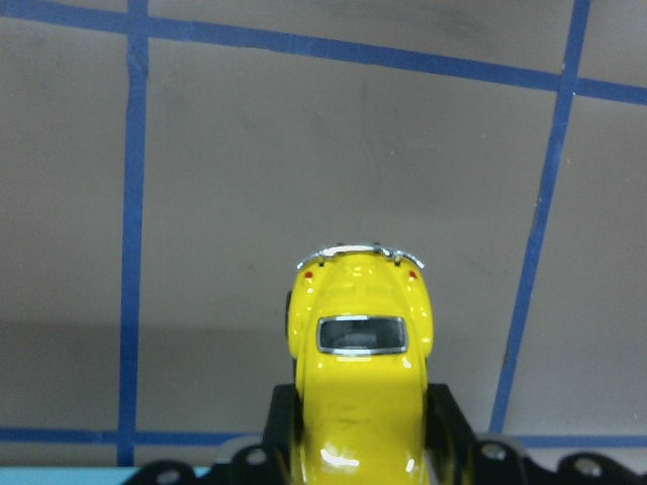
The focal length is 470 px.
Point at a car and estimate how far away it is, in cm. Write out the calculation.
Location: (360, 318)
Edge pixels: (295, 365), (425, 363)
Apparent size = √((425 − 295)² + (365 − 363)²) = 130 px
Physical size ≈ 3.9 cm
Depth = focal length × physical size ÷ apparent size = 470 × 3.9 ÷ 130 = 14.1 cm
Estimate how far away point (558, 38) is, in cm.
26.8
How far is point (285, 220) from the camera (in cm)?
27.1
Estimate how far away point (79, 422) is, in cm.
28.1
